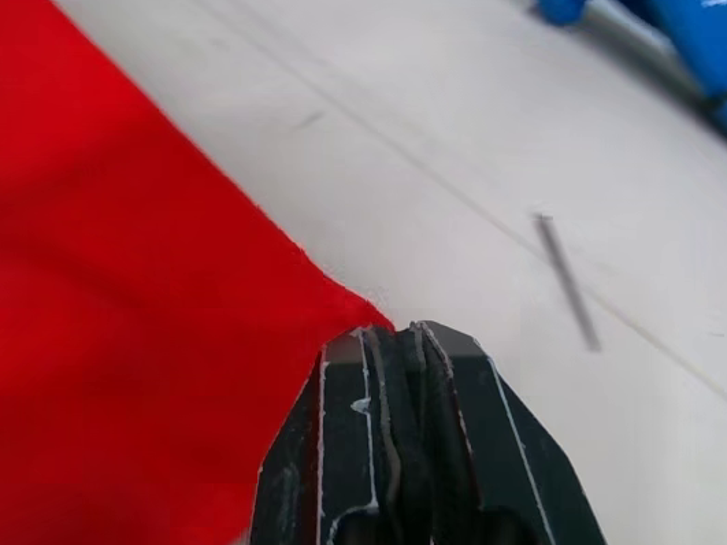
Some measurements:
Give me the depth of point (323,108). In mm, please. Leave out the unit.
208
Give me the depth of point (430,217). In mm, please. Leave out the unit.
188
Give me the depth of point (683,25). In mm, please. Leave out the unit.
348
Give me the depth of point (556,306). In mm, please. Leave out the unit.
181
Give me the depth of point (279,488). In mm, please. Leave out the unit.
60
